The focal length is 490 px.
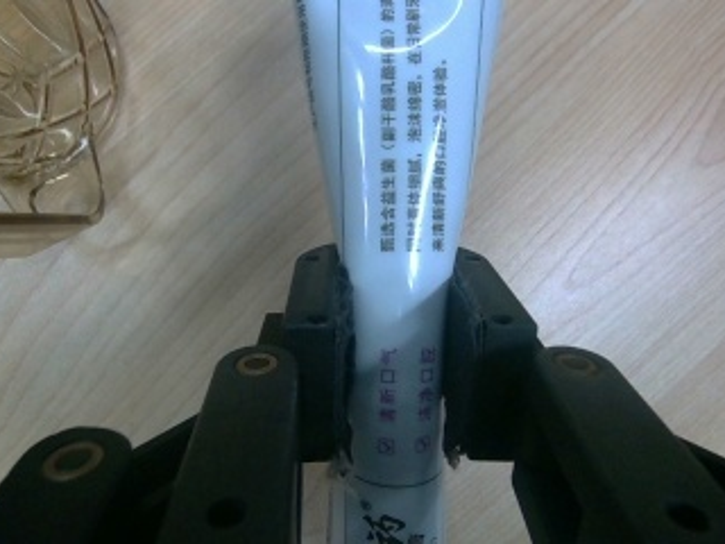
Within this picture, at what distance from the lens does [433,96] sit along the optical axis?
0.081 meters

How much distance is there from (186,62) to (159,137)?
1.03 inches

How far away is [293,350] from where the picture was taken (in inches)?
3.04

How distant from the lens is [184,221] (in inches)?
6.16

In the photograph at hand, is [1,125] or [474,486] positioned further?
[474,486]

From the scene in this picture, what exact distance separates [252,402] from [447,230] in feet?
0.151

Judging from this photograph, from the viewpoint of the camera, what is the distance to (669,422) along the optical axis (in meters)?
0.161

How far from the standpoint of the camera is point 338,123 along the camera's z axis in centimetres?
8.3

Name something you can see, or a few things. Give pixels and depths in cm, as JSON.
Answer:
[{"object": "white toothpaste tube", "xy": [404, 171], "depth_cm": 8.5}]

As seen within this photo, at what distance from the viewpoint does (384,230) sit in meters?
0.088

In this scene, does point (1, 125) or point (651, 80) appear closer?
point (1, 125)

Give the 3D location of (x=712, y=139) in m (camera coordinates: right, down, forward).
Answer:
(0.115, -0.044, 0.165)

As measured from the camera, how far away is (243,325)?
15.6cm

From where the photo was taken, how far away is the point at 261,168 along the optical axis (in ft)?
0.519

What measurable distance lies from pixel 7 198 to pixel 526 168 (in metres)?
0.163

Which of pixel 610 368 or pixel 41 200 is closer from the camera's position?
pixel 610 368

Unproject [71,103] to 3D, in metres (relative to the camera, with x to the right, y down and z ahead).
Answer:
(-0.080, -0.046, 0.131)

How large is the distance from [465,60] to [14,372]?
0.530 ft
